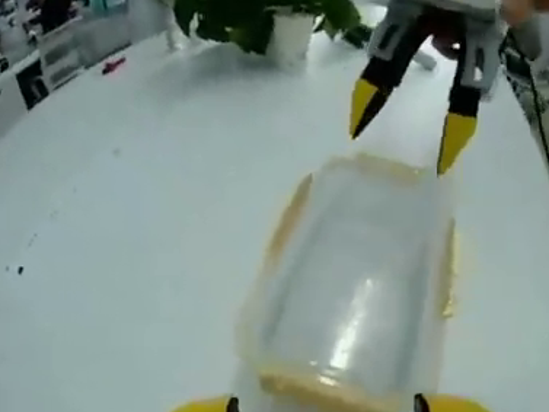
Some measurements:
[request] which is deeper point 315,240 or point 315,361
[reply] Point 315,240
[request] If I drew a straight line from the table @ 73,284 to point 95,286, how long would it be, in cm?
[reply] ~3.1 cm
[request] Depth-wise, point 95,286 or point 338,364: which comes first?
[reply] Point 338,364
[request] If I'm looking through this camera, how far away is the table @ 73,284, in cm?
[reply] ~25.2 cm
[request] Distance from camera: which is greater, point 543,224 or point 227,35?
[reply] Point 227,35
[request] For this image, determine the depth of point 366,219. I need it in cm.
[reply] ~28.8 cm
